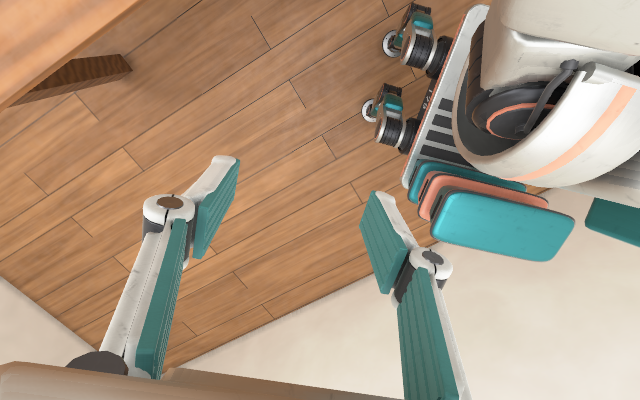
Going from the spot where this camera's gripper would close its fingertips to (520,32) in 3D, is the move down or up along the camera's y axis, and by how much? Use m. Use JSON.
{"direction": "up", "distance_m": 0.114}

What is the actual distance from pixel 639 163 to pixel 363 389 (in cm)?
126.7

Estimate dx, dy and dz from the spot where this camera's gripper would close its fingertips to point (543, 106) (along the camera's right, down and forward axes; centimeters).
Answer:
(18.6, -7.8, 9.7)

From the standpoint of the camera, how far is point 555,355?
105.6 cm

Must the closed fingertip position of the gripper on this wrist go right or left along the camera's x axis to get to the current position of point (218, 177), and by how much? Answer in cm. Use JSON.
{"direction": "left", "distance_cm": 3.6}

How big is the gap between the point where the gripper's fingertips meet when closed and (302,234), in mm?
1517

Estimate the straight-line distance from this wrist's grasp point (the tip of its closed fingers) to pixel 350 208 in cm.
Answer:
146.2

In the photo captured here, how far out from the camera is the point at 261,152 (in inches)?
58.51

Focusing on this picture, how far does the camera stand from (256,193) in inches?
61.86

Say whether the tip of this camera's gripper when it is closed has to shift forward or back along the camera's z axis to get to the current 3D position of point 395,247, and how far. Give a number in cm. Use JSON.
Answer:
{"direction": "back", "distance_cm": 3.2}

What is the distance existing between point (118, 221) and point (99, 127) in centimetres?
44.9

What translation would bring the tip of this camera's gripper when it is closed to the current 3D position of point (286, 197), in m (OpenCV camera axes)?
(-0.147, -0.016, 1.414)

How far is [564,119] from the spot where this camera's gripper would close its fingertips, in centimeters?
21.8

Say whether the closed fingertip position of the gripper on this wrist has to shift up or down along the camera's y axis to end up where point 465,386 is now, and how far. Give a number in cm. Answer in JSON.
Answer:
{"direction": "down", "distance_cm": 4.5}

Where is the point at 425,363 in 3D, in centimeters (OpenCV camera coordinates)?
(3.0, 4.6, 9.5)

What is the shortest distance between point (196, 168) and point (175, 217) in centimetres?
148.6

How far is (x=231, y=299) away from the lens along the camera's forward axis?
184.1cm

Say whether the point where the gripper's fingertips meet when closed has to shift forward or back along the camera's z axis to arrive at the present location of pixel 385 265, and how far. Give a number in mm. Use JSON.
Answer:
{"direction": "back", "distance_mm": 25}

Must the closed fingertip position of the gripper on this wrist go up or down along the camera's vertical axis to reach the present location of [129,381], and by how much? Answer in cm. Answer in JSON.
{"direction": "down", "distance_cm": 2.0}

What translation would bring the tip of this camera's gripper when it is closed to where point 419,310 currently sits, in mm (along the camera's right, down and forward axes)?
(41, 32, -62)
